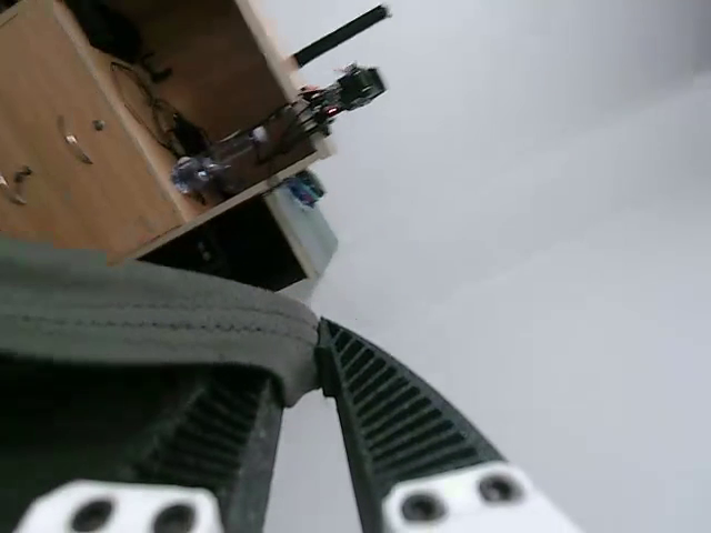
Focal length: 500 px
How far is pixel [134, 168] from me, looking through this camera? Pixel [134, 168] sits about 0.86 metres away.
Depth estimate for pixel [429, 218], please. Estimated at 1.55 metres.
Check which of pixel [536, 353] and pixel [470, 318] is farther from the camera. Pixel [470, 318] is further away.
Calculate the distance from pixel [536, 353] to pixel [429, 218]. I get 0.66 metres.
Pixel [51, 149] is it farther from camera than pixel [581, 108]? No.
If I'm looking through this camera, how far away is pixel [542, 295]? 1.13 metres.
